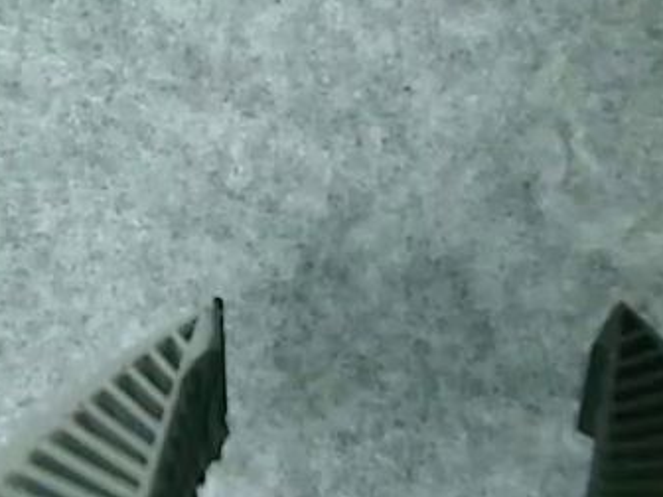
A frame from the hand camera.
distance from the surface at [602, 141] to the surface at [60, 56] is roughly nine centimetres
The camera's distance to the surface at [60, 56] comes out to fifteen centimetres.
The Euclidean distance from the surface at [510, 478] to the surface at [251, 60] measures eight centimetres.
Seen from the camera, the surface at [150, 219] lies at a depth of fifteen centimetres.
